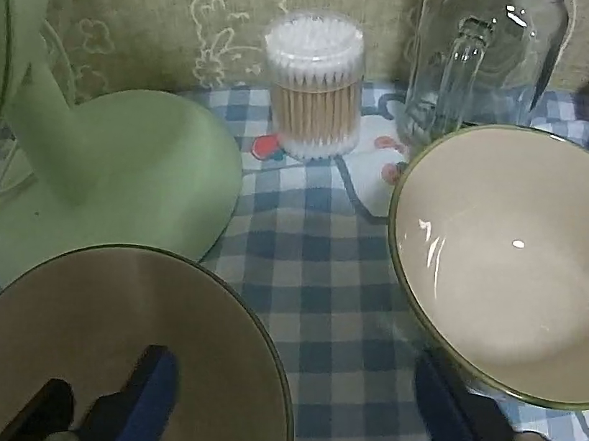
| width of the cotton swab tub @ <313, 82> | 5.1 centimetres. |
| farthest of the cream bowl @ <536, 266> and the cotton swab tub @ <313, 82> | The cotton swab tub. |
| the cream bowl @ <536, 266> → the cotton swab tub @ <313, 82> length | 14.2 centimetres. |
